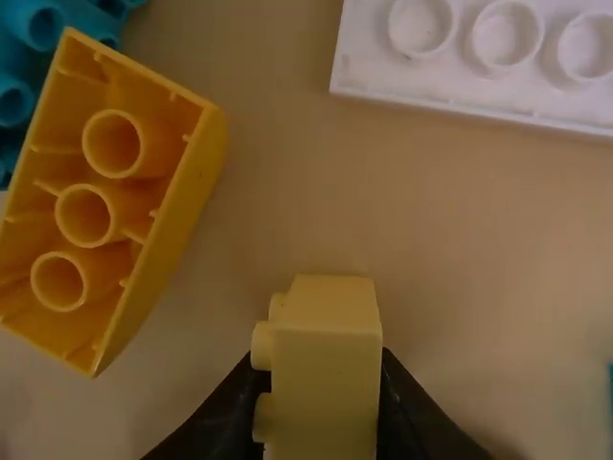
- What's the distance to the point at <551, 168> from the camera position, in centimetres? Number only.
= 8
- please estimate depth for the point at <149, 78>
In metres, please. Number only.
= 0.07
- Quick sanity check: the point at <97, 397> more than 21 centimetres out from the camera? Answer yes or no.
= no
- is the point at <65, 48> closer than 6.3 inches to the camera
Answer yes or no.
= yes
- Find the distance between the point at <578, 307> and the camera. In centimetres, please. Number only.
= 9
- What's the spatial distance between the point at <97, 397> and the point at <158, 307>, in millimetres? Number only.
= 38
